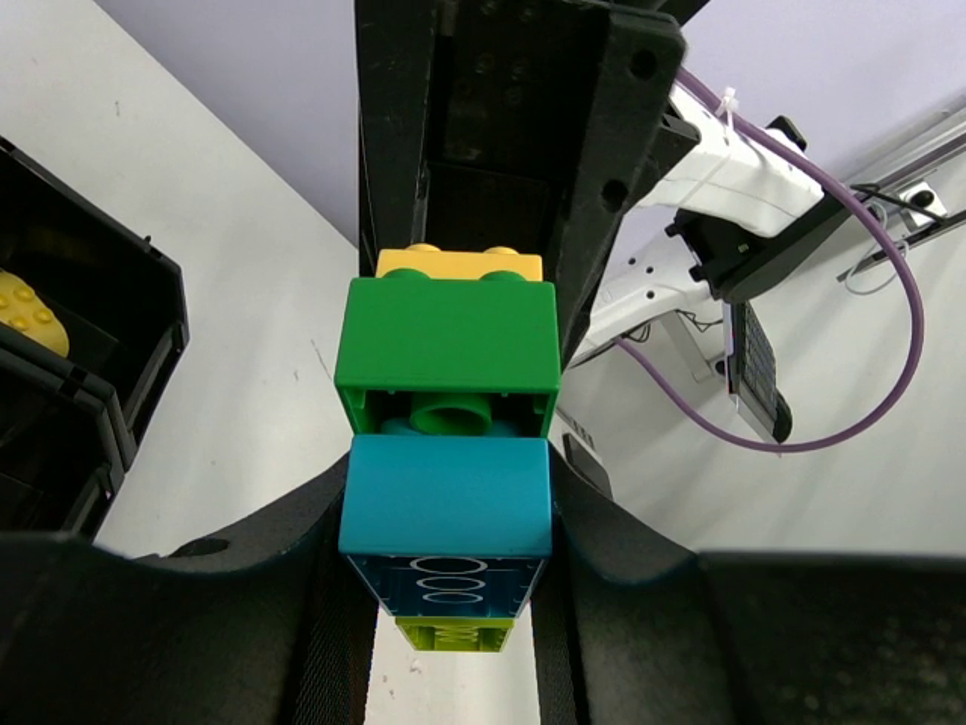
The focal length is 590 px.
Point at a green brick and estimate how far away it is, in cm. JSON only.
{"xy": [447, 336], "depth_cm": 8.8}
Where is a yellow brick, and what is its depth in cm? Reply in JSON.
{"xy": [30, 310], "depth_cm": 34.2}
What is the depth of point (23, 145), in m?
0.419
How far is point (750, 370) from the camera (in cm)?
77.5
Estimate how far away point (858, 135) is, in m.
0.750
